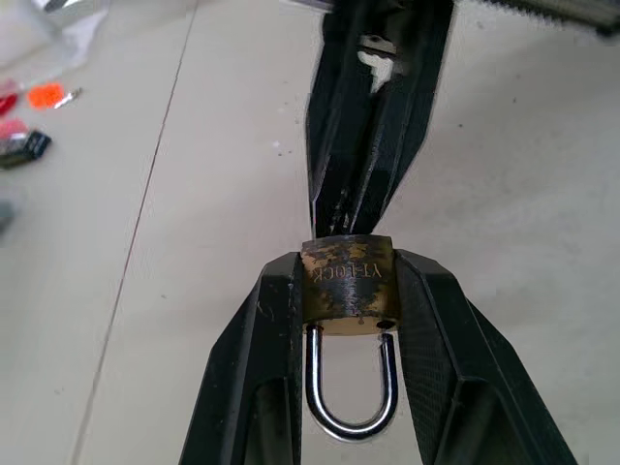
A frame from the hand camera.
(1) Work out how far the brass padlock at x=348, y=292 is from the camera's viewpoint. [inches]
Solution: 3.4 inches.
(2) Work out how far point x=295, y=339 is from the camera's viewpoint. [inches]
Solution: 2.7 inches.
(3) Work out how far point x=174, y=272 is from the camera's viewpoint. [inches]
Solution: 8.4 inches.
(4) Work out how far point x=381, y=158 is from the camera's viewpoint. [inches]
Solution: 3.6 inches.
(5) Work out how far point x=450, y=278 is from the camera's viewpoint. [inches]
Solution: 3.0 inches.
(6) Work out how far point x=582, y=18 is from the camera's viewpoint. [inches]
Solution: 3.3 inches.
